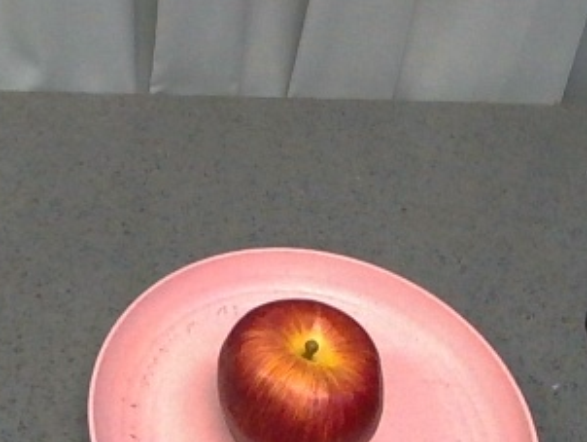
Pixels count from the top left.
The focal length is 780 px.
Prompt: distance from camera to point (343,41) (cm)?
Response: Roughly 68.2 cm.

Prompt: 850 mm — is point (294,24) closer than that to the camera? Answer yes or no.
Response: yes

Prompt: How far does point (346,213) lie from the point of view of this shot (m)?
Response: About 0.587 m from the camera.

